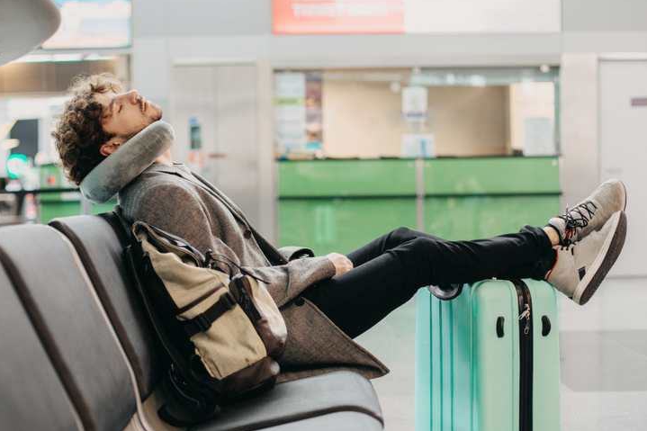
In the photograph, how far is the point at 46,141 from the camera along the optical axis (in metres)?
10.5

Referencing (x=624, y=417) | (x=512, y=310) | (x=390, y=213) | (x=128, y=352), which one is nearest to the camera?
(x=128, y=352)

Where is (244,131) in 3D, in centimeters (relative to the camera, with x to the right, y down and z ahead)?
(-95, -99, 773)

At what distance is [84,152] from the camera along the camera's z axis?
2.21 metres

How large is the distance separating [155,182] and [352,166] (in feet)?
18.8

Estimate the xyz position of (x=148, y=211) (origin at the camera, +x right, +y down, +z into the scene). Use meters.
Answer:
(-0.52, -0.01, 1.88)

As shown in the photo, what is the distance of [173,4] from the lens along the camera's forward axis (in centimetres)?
763

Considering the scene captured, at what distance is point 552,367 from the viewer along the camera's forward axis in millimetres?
1973

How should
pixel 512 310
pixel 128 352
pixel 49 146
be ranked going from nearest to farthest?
1. pixel 128 352
2. pixel 512 310
3. pixel 49 146

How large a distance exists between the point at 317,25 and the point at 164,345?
6606mm

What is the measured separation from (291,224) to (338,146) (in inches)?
46.6

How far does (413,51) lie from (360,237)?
227 centimetres

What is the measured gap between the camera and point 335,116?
8001 mm

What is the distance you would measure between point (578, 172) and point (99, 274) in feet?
24.2

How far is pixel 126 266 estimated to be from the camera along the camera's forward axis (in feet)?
5.61

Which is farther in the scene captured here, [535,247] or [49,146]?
[49,146]

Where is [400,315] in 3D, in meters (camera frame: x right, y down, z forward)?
(0.68, 0.88, 5.72)

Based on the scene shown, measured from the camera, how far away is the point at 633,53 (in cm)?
798

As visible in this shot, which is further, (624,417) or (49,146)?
(49,146)

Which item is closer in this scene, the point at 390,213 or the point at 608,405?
the point at 608,405

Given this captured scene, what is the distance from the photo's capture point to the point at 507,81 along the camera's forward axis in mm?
7985

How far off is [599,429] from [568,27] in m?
6.26

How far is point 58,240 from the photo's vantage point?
1.29 metres
